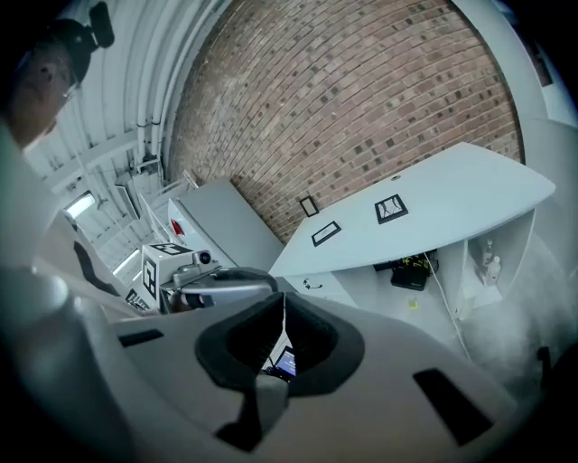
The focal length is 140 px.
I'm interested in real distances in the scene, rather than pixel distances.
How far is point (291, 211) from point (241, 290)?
107.1 centimetres

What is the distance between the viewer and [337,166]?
80.4 cm

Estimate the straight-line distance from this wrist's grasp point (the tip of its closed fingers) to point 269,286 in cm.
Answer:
2.9

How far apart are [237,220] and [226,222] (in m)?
0.11

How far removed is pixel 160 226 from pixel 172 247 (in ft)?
7.06

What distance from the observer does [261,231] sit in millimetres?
1250

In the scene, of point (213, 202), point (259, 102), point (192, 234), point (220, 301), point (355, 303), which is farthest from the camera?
point (213, 202)

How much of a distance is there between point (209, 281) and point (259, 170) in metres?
1.07

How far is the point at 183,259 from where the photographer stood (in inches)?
6.18

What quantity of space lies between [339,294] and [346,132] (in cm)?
90.0

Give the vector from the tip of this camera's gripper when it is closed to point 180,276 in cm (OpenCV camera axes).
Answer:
(-12.3, 0.6, 2.9)

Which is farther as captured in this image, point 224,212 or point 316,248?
point 224,212

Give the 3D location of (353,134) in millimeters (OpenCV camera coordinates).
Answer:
(376, -533, 650)

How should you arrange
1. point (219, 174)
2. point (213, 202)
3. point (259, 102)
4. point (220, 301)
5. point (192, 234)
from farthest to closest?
point (219, 174), point (213, 202), point (192, 234), point (259, 102), point (220, 301)

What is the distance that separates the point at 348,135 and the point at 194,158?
1.57 meters

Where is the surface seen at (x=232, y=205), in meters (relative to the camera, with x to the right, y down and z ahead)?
(-0.475, -0.188, 1.128)

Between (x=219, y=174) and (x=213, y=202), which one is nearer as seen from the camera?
(x=213, y=202)

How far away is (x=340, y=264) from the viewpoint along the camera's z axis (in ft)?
1.47

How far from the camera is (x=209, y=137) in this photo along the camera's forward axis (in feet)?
3.45

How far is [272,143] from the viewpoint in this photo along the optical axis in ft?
2.90

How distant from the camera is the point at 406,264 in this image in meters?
0.86

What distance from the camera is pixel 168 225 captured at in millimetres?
1128

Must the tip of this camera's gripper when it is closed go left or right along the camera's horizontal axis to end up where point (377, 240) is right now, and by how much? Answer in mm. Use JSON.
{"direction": "right", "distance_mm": 307}

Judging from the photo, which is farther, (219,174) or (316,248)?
(219,174)

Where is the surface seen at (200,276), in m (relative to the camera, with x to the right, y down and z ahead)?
(-0.116, 0.064, 0.158)

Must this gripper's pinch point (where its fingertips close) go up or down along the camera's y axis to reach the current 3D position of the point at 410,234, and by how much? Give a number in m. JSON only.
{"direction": "up", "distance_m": 0.032}

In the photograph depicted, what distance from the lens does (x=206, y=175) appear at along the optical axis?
4.510ft
